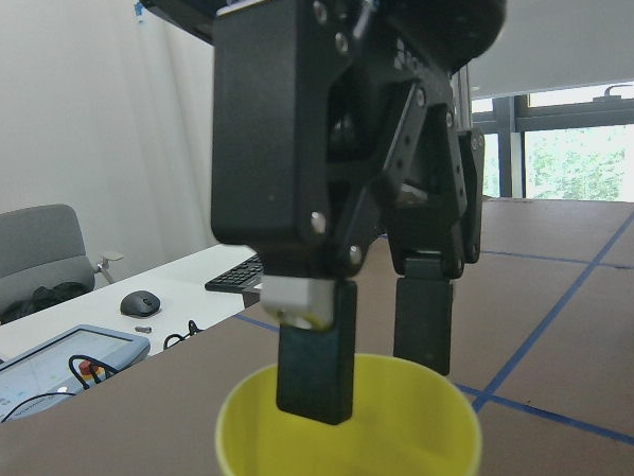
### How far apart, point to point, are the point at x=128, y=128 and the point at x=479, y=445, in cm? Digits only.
256.9

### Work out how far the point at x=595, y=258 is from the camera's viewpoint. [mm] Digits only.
777

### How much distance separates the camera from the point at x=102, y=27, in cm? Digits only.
229.8

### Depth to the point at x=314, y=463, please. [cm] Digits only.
16.5

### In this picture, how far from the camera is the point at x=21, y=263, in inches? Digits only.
73.3

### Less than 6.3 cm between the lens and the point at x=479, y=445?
No

